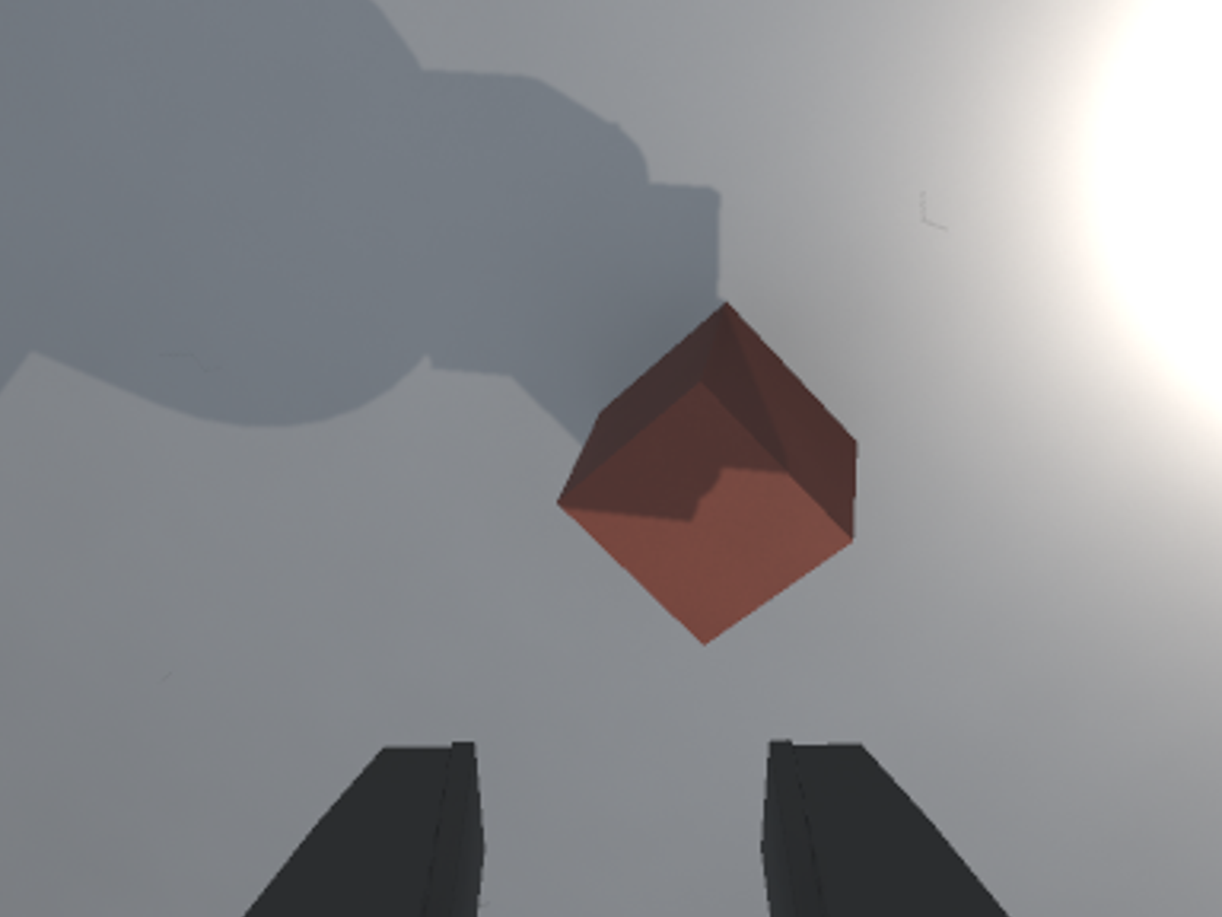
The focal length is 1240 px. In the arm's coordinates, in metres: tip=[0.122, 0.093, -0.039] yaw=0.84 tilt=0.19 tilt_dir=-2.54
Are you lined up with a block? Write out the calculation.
Block: at (717, 479)
Where the gripper would land: (693, 527)
Gap right in the picture ≈ 0.003 m
Gap up in the picture ≈ 0.008 m
Picture right, in the arm's axes = (cos(yaw), sin(yaw)) = (cos(0.84), sin(0.84)) = (0.667, 0.745)
Picture up, in the arm's axes = (-sin(yaw), cos(yaw)) = (-0.745, 0.667)
Move = gap right · picture right + gap up · picture up = 0.003 · (0.667, 0.745) + 0.008 · (-0.745, 0.667) = (-0.004, 0.008) m
New position = tip + move = (0.122, 0.093) + (-0.004, 0.008) = (0.118, 0.101) m
Length of the move = √((-0.004)² + 0.008²) = 0.009 m
Lined up (within 0.02 m)? 0.009 < 0.02, so yes
